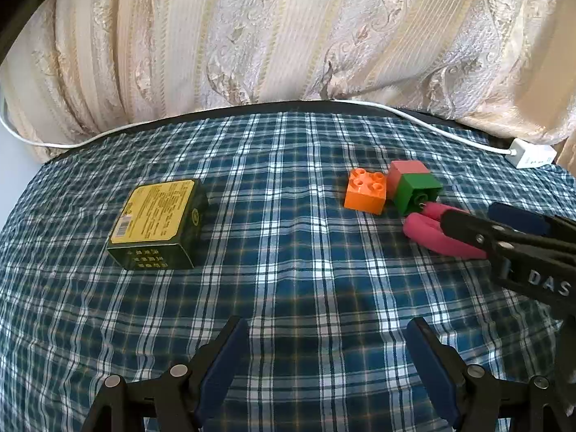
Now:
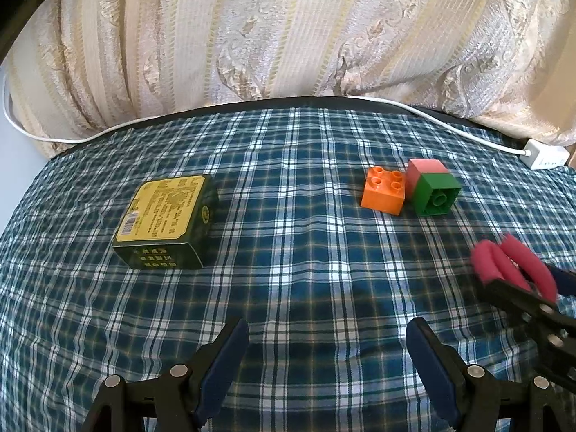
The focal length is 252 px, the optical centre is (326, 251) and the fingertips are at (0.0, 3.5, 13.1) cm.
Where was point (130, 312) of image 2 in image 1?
[124, 311]
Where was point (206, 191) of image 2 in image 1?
[196, 195]
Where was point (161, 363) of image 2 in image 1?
[154, 359]
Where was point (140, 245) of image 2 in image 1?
[133, 246]
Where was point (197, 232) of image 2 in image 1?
[188, 234]
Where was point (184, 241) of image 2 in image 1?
[175, 242]
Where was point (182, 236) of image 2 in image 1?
[174, 237]
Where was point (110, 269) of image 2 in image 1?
[105, 270]
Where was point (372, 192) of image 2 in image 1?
[354, 193]
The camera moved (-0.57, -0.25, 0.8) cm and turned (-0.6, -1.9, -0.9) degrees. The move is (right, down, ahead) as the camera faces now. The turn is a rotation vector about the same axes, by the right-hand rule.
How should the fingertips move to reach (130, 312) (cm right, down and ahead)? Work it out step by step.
In image 1: (124, 311)
Lens distortion: too large to triangulate
Depth: about 12.8 cm
Right of the camera: about -13.2 cm
Down from the camera: about 4.1 cm
From the fingertips = (right, down, depth) - fingertips = (-13.2, 4.1, 12.8) - (0.0, 3.5, 13.1) = (-13.2, 0.6, -0.3) cm
Would the fingertips close on that exact spot? no
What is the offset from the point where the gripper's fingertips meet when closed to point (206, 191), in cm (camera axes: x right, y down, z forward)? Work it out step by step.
In image 1: (196, 195)
Lens distortion: too large to triangulate
Depth: about 16.0 cm
Right of the camera: about -8.5 cm
Down from the camera: about -4.3 cm
From the fingertips = (right, down, depth) - fingertips = (-8.5, -4.3, 16.0) - (0.0, 3.5, 13.1) = (-8.5, -7.8, 2.9) cm
Would the fingertips close on that exact spot? no
